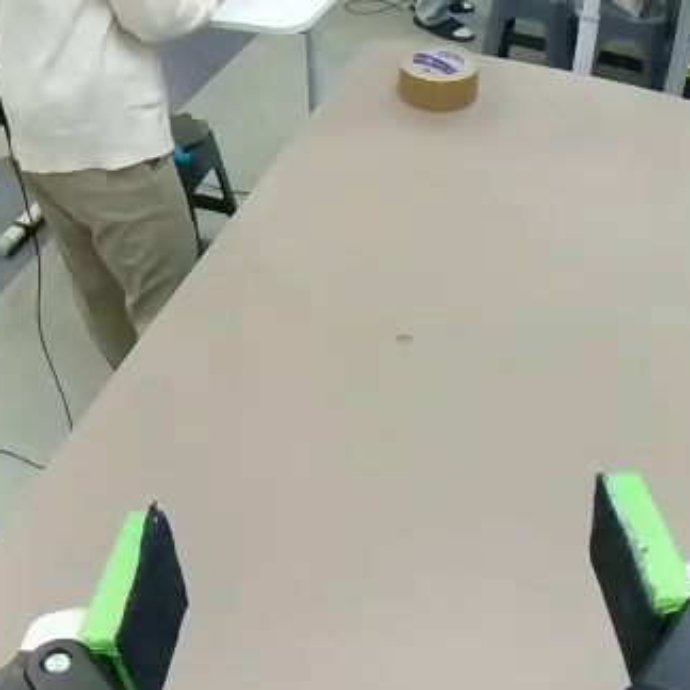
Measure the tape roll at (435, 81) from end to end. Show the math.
True size ≈ 10.7 cm
Opposite edges: (399, 80), (478, 80)
Size in the image = 478 - 399 = 79 px
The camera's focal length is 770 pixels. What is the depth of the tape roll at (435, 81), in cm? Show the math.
Distance from the camera = focal length × true size / size in the image = 770 × 10.7 / 79 = 104.3 cm
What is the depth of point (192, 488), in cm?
62.6
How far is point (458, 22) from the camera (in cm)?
296.9
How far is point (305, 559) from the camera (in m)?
0.577
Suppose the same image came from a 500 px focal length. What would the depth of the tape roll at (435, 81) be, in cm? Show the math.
Distance from the camera = focal length × true size / size in the image = 500 × 10.7 / 79 = 67.7 cm
